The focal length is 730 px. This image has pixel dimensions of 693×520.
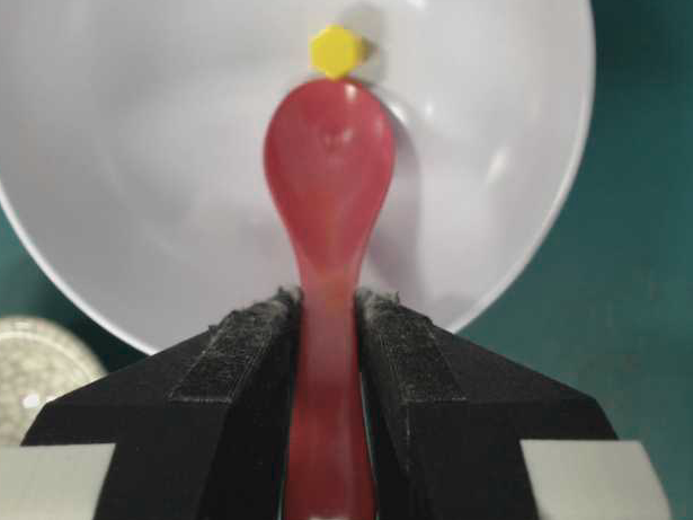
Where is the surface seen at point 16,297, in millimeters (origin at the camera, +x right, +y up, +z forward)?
(-124, -14, 273)

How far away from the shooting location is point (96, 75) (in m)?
0.216

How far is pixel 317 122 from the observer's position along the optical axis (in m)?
0.206

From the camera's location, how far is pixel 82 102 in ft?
0.701

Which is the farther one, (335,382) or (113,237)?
(113,237)

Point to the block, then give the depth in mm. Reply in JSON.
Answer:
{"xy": [335, 51], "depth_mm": 218}

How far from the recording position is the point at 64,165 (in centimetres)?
20.8

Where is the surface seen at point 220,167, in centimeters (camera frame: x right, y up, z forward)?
(-4.1, 3.0, 23.8)

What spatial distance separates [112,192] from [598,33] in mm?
160

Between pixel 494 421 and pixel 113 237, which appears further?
pixel 113 237

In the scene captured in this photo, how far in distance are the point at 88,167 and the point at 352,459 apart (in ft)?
0.405

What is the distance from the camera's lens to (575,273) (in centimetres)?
24.9

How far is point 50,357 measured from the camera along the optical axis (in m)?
0.255

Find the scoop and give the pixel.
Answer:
[328, 151]

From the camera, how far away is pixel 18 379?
263 mm

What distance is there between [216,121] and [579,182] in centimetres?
12.1

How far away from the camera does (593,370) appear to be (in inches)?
10.00

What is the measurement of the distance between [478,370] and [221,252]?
5.54 inches

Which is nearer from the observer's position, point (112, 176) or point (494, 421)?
point (494, 421)
